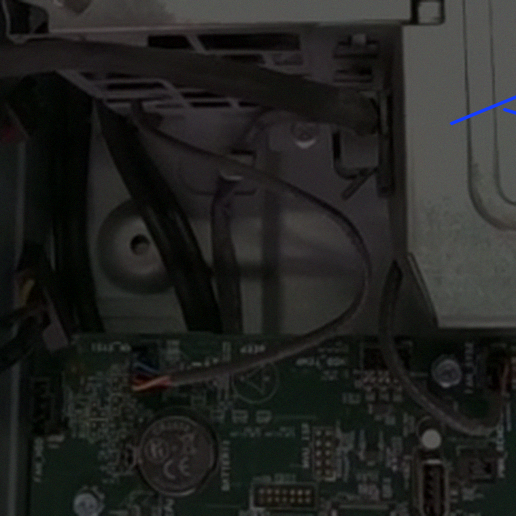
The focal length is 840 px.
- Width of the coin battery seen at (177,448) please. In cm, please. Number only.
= 2.2
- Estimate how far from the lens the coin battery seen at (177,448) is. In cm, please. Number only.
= 21.4
